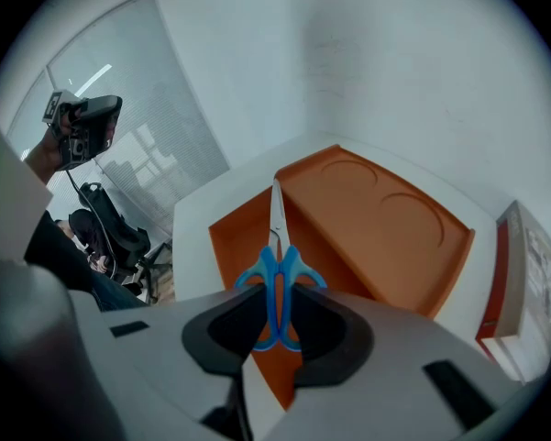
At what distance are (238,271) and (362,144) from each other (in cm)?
45.4

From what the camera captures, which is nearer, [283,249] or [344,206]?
[283,249]

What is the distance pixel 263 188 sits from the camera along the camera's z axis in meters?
0.324

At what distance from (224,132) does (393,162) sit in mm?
1203

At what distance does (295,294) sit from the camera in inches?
3.81

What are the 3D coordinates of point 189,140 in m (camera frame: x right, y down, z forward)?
(-0.758, -0.689, 0.996)

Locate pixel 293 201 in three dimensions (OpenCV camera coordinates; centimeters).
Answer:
(2.4, -2.5, 17.8)

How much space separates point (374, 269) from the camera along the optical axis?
104 millimetres

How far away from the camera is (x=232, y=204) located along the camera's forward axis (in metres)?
0.318

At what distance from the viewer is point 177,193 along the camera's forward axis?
1.248m

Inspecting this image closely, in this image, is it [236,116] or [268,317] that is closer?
[268,317]

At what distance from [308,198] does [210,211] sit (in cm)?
25.5

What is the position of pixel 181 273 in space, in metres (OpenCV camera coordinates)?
(-0.182, 0.103, 0.231)

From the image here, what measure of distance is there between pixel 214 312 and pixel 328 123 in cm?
55.5

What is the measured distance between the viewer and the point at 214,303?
0.221ft

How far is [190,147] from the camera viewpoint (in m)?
1.036

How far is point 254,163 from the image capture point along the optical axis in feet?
1.377

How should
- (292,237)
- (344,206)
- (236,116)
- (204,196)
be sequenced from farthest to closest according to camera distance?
(236,116) → (204,196) → (292,237) → (344,206)

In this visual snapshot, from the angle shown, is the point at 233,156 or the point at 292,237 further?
the point at 233,156

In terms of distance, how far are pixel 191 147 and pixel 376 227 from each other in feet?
4.649

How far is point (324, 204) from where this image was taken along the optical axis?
161 mm

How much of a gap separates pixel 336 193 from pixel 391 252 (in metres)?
0.094

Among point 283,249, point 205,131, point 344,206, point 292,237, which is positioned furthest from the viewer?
point 205,131
